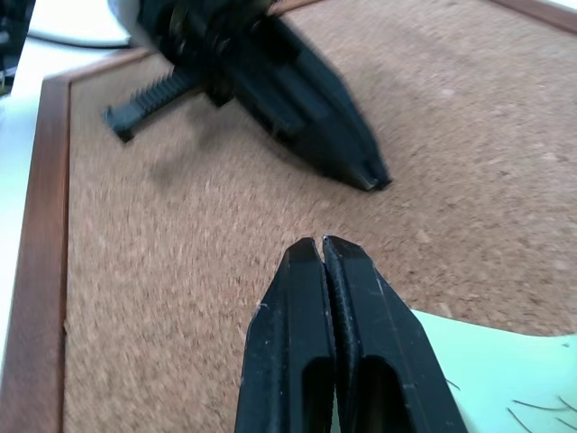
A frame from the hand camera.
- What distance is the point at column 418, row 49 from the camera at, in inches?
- 7.6 inches
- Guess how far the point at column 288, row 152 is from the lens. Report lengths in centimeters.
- 15.4 centimeters
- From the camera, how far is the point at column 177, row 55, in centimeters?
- 14.0 centimeters
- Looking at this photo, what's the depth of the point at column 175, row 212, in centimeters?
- 14.1 centimeters
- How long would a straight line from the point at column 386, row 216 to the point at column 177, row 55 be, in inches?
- 4.0 inches
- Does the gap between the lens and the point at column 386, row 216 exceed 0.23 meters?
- no
